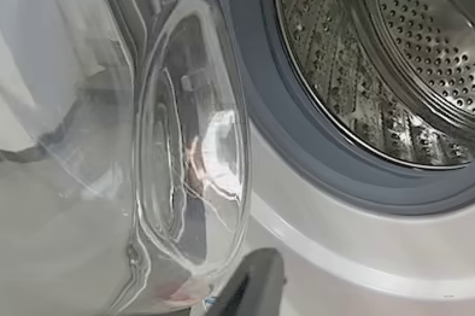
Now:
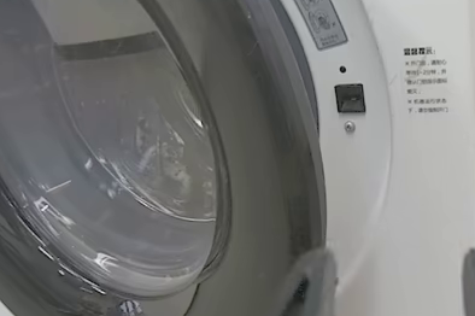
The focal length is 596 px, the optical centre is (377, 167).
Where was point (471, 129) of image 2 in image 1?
out of view
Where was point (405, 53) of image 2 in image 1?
out of view
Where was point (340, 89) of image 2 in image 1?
out of view
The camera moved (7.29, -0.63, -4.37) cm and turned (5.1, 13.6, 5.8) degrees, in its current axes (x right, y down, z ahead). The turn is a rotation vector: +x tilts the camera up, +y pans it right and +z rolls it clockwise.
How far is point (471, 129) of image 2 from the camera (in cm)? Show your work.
In image 1: out of view, so can't triangulate
Depth ≈ 41.6 cm
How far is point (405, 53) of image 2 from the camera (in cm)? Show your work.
In image 1: out of view, so can't triangulate
Depth ≈ 40.4 cm
